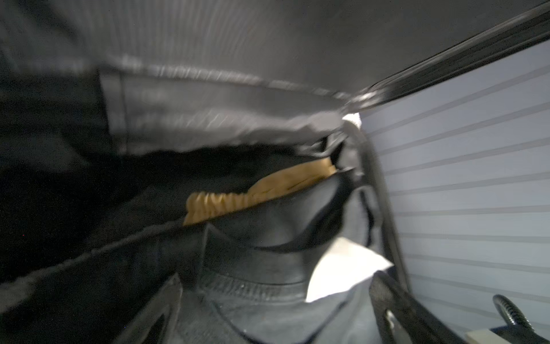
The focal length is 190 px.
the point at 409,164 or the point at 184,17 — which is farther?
the point at 409,164

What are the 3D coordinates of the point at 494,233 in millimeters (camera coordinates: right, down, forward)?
(474, 124, 415)

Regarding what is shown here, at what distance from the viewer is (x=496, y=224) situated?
1.346ft

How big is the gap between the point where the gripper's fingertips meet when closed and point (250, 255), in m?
0.023

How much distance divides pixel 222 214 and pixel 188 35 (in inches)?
3.52

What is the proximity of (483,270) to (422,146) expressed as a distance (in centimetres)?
29.2

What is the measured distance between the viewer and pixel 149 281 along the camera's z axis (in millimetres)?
89

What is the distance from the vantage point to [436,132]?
1.501ft

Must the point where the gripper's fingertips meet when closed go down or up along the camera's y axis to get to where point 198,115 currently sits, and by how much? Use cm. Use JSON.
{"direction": "up", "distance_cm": 8.5}

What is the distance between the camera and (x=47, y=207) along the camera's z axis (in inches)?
3.97

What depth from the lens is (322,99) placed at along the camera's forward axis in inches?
7.90

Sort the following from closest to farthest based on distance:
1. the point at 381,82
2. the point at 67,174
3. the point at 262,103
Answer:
1. the point at 67,174
2. the point at 262,103
3. the point at 381,82

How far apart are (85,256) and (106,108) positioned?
0.215 ft

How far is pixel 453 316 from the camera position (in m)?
0.497

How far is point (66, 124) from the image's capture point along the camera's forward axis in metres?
0.093

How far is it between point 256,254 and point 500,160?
548mm

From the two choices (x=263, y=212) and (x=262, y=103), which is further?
(x=262, y=103)

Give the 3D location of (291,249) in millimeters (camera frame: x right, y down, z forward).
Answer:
(11, 47, 126)

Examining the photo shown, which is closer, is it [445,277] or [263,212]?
[263,212]

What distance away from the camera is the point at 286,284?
0.117 m

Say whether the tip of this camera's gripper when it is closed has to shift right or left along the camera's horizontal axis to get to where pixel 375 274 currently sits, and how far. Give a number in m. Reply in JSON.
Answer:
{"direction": "right", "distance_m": 0.048}

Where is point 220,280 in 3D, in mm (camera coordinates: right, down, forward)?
(-29, 54, 103)

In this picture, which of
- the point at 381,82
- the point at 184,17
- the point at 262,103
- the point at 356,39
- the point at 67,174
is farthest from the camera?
the point at 381,82

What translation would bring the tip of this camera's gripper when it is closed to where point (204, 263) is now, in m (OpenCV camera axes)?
(-0.036, -0.006, 0.007)

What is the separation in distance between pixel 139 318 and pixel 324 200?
121mm

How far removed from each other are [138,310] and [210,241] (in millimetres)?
39

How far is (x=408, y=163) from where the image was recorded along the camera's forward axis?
20.07 inches
